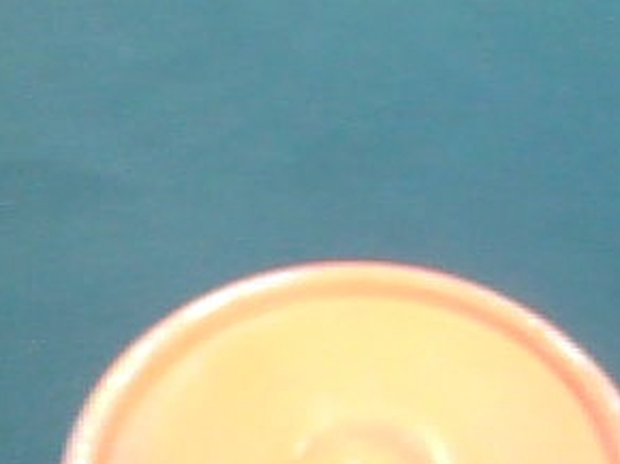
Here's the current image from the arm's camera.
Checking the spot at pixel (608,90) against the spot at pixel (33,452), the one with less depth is the spot at pixel (33,452).
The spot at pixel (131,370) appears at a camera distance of 94 mm.
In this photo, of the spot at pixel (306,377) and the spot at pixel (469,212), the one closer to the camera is the spot at pixel (306,377).
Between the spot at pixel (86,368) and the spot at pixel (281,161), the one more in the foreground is the spot at pixel (86,368).
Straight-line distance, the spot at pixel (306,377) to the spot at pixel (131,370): 16 mm.
